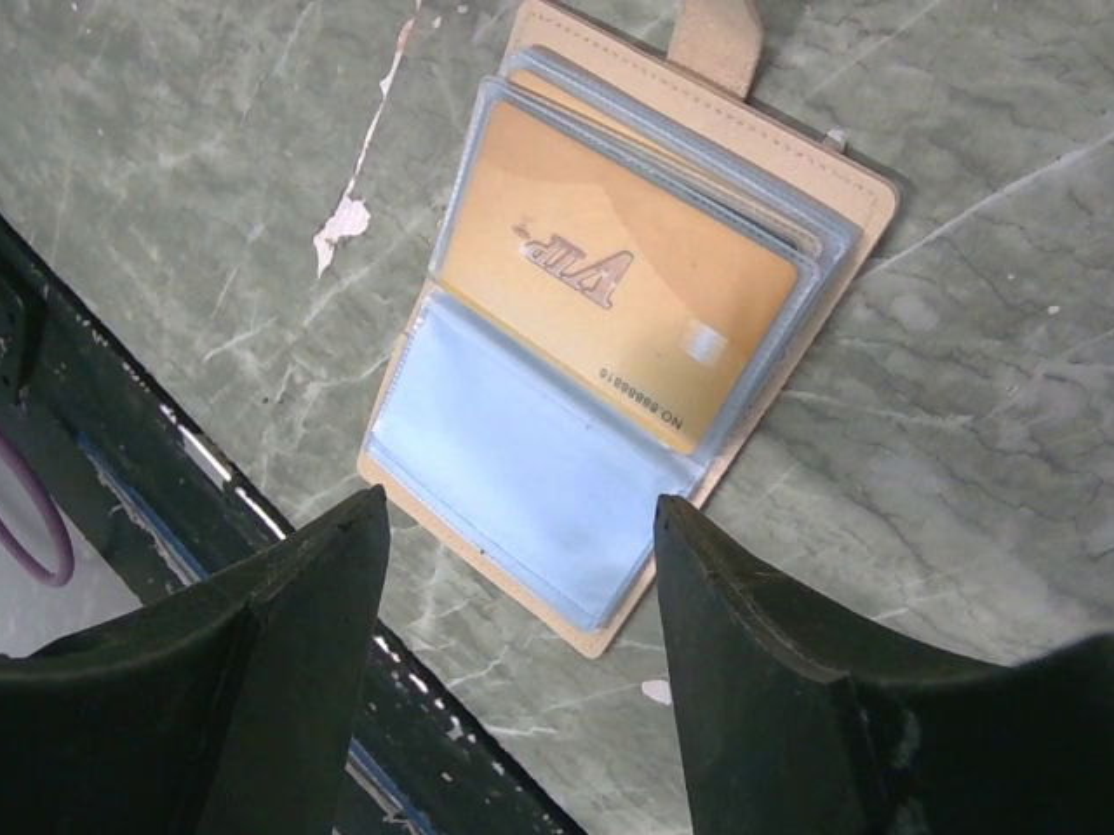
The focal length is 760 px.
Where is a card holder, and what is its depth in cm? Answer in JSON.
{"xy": [519, 453], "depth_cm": 21.7}
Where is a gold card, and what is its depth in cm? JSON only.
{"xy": [627, 286], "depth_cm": 18.2}
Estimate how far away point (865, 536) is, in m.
0.183
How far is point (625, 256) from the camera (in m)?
0.179
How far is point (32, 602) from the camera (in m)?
0.462
